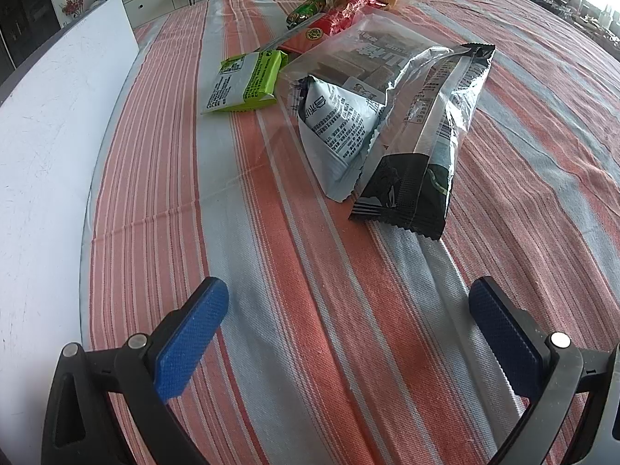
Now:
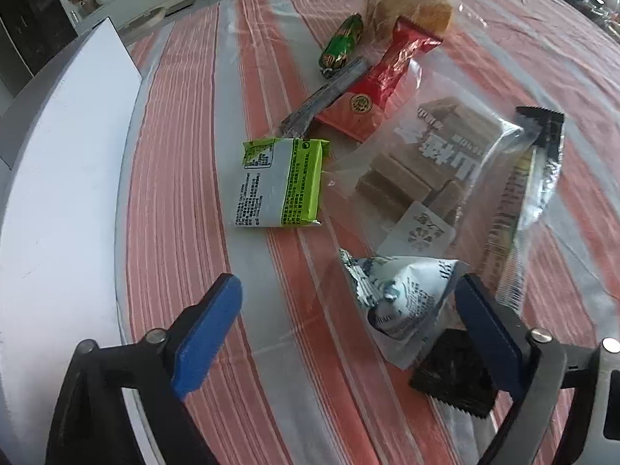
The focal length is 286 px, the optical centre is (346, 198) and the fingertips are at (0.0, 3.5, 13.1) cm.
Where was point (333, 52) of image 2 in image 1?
[298, 12]
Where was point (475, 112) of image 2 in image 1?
[407, 36]
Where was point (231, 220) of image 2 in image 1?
[204, 106]
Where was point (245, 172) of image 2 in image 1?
[219, 76]
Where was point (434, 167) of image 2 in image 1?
[368, 59]
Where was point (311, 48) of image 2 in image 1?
[282, 19]
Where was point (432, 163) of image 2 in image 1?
[366, 57]
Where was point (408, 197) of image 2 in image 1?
[345, 75]
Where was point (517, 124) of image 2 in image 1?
[447, 47]
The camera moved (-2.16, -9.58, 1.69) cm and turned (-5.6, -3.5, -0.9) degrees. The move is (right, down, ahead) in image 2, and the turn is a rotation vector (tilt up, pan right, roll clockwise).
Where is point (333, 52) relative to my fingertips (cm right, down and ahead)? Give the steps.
Match in image 1: (298, 12)
Lens distortion: too large to triangulate
Depth ≈ 21.6 cm
Right of the camera ≈ -1.0 cm
Down from the camera ≈ -12.2 cm
Offset = (right, down, depth) − fingertips = (-1.0, -12.2, 21.6) − (0.0, 3.5, 13.1) = (-1.0, -15.7, 8.5) cm
Between the fingers? no
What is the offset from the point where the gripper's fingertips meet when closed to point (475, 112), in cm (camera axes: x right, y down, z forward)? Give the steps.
Match in image 1: (407, 36)
Lens distortion: too large to triangulate
Depth ≈ 17.3 cm
Right of the camera ≈ 8.7 cm
Down from the camera ≈ -5.8 cm
Offset = (right, down, depth) − fingertips = (8.7, -5.8, 17.3) − (0.0, 3.5, 13.1) = (8.7, -9.3, 4.2) cm
Between the fingers? no
